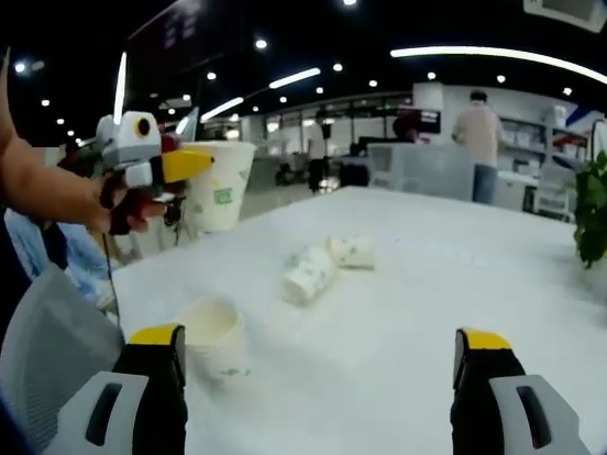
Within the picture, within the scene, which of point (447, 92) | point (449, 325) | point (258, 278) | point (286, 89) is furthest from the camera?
point (286, 89)

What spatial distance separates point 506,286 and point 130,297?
758 millimetres

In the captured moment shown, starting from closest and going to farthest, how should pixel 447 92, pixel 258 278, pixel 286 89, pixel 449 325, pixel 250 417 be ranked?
pixel 250 417 < pixel 449 325 < pixel 258 278 < pixel 447 92 < pixel 286 89

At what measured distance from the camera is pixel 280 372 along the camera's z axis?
236 mm

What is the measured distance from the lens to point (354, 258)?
17.02 inches

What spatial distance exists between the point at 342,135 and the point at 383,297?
5811mm

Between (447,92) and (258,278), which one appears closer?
(258,278)

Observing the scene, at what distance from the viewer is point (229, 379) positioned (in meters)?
0.223

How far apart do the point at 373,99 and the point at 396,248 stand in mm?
5646

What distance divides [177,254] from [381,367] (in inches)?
22.25

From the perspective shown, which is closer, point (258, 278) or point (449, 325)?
point (449, 325)

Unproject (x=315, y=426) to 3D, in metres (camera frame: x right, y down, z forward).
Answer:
(0.008, 0.193, 0.164)

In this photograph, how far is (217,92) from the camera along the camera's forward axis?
4.596 m

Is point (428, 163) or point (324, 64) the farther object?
point (324, 64)

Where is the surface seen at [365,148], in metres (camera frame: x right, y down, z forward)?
(1.383, -1.775, 4.913)

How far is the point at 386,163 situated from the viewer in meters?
2.188

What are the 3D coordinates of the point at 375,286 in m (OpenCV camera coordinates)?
(0.127, 0.104, 0.390)

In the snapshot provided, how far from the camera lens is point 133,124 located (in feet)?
0.661

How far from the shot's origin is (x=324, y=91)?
5.235 meters

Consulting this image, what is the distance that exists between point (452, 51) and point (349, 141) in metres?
3.548

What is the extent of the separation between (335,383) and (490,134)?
7.791 feet

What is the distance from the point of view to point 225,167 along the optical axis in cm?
18.9

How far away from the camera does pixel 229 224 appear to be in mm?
218
